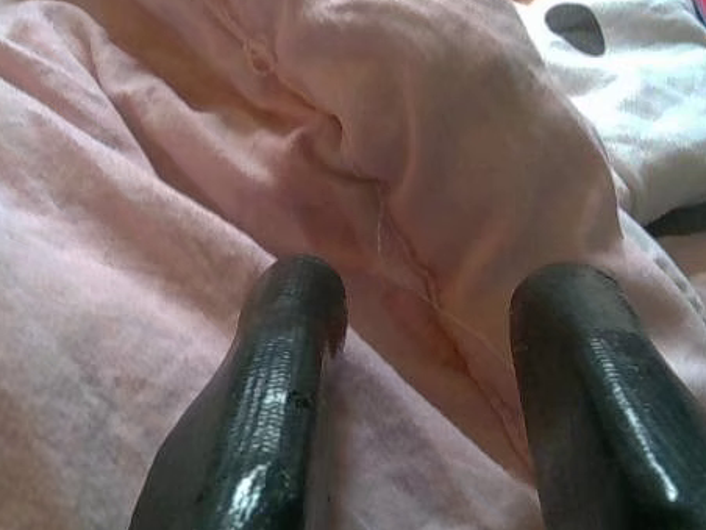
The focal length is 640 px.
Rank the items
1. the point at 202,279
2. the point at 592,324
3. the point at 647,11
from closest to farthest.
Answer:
the point at 592,324
the point at 202,279
the point at 647,11

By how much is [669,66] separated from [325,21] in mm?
127

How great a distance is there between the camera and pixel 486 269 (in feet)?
0.400

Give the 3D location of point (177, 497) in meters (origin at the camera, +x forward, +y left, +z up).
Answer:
(0.065, 0.018, -0.024)

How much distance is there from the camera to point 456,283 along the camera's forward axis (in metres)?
0.122

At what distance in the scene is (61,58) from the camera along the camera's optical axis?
0.131 meters

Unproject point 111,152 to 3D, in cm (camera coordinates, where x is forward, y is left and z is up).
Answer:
(11.3, 4.3, 2.0)

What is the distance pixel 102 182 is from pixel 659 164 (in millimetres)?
131

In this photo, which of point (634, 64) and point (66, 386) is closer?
point (66, 386)

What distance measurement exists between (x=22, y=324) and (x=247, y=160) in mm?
53

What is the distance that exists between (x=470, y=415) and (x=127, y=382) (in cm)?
6.2

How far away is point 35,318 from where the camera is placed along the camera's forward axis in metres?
0.084

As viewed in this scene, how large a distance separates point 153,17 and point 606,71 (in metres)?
0.128

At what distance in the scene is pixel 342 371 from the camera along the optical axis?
0.346ft

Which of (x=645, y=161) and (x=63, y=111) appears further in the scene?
(x=645, y=161)

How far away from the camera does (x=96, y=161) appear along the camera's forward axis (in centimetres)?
11.2

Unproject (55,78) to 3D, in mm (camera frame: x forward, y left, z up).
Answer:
(125, 58, 36)

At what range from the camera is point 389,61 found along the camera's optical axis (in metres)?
0.114

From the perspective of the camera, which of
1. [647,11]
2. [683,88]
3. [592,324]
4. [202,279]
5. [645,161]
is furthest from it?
[647,11]

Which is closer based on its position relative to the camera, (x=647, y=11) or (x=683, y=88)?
(x=683, y=88)

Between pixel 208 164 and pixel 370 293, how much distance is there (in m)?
0.040

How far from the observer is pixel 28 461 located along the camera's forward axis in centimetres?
7.5

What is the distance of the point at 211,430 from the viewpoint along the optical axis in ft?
0.230
